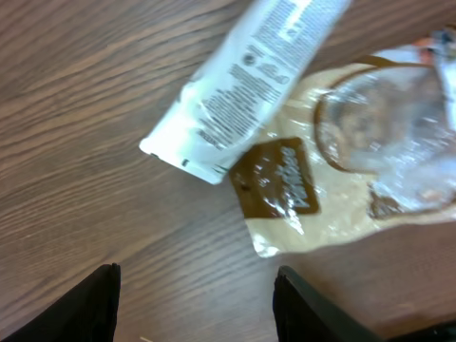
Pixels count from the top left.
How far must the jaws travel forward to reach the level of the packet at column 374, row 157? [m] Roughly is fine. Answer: Approx. 0.15m
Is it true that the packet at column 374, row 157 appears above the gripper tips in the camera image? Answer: Yes
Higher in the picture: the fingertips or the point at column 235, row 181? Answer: The point at column 235, row 181
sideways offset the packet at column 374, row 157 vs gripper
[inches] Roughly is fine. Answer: 5in right
